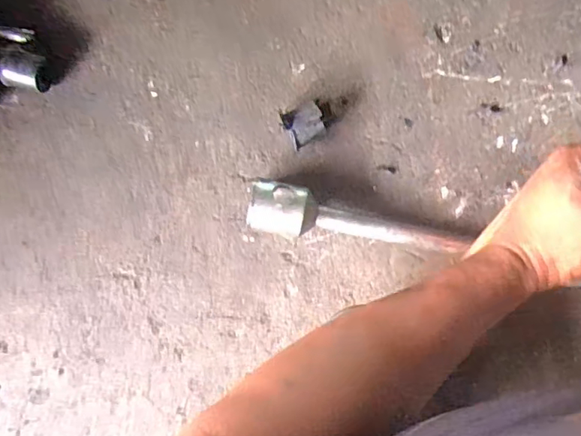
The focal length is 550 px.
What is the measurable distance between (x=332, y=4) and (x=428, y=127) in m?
0.17

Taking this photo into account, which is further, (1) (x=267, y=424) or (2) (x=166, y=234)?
(2) (x=166, y=234)

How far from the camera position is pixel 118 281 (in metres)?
0.64

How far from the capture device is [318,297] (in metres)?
0.62

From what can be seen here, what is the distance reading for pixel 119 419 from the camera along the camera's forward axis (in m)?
0.63

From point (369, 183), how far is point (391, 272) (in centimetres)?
10.2

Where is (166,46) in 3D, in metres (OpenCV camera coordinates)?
(-0.137, -0.188, 0.611)

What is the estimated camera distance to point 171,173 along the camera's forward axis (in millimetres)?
620

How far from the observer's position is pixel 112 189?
0.63 metres

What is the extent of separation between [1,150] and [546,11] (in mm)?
625

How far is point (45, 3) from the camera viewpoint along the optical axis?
61.2 cm

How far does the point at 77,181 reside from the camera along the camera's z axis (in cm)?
63.1

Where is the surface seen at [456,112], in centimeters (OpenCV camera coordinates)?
(17.9, -11.4, 59.5)

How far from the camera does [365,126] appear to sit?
1.985 feet

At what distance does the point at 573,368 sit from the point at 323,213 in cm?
32.0

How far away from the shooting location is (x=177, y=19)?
606mm

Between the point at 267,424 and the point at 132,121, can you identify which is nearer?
the point at 267,424

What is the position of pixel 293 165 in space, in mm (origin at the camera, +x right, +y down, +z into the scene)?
(3, -59, 616)

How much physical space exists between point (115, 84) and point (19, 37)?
0.11 metres

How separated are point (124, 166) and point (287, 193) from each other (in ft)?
0.64

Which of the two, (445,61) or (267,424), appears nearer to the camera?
(267,424)
